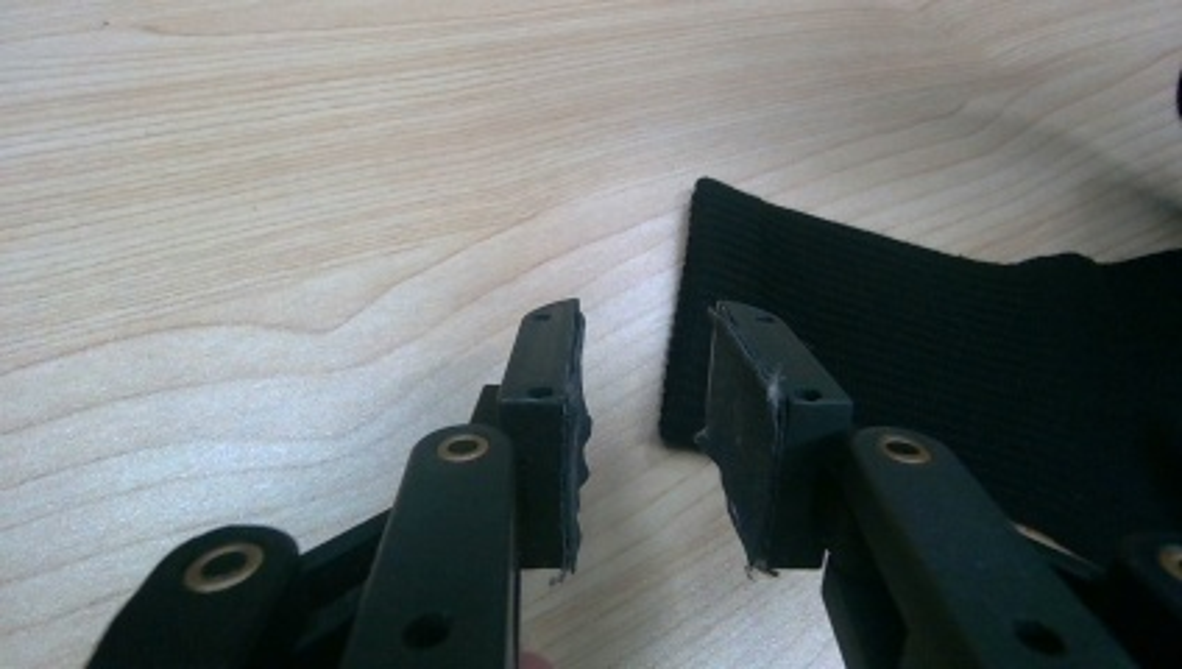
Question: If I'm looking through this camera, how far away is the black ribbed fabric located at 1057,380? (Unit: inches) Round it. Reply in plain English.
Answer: 6 in.

